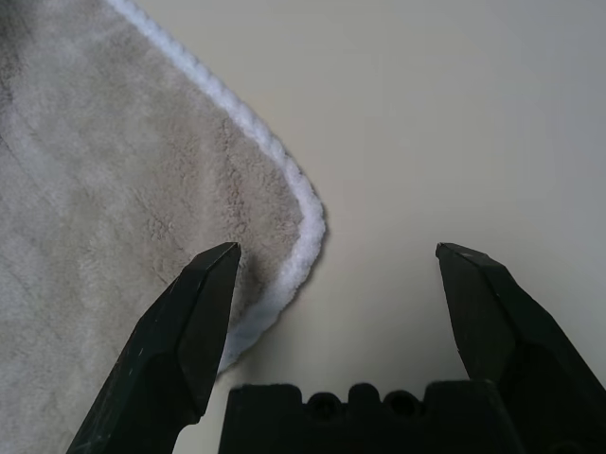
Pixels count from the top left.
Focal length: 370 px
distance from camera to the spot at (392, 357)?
124 mm
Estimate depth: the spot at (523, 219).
141 mm
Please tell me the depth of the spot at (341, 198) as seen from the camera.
143 mm
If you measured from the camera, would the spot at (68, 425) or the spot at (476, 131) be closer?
the spot at (68, 425)
